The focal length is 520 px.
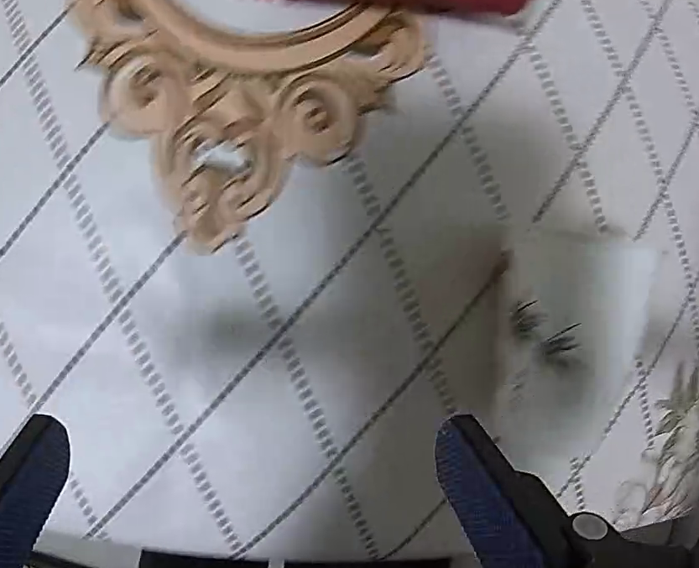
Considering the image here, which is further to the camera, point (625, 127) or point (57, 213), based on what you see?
point (625, 127)

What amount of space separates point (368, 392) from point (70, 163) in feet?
0.53

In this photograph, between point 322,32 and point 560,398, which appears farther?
point 322,32

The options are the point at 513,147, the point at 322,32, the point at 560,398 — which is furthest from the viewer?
the point at 513,147

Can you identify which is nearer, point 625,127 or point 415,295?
point 415,295

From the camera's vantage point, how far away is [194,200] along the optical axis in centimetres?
20.1

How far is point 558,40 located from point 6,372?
31.5cm

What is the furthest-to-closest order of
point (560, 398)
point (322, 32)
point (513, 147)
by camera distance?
1. point (513, 147)
2. point (322, 32)
3. point (560, 398)

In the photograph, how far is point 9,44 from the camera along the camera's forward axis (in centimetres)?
17.9

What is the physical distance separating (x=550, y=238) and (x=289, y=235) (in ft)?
0.34

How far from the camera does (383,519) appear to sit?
8.82 inches

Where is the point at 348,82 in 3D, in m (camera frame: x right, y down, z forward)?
(0.002, -0.087, 0.213)

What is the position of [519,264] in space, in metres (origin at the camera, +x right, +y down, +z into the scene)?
(0.067, -0.007, 0.193)

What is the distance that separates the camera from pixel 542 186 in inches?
9.22

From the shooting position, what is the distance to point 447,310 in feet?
0.74

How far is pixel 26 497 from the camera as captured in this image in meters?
0.08

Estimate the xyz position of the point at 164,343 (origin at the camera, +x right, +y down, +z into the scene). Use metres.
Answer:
(-0.075, 0.025, 0.201)

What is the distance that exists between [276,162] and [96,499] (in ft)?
0.56

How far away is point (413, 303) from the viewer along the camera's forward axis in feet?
0.73

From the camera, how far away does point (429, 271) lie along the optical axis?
223mm

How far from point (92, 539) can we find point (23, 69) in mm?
222

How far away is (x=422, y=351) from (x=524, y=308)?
0.05 m

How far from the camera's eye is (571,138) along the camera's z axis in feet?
0.78
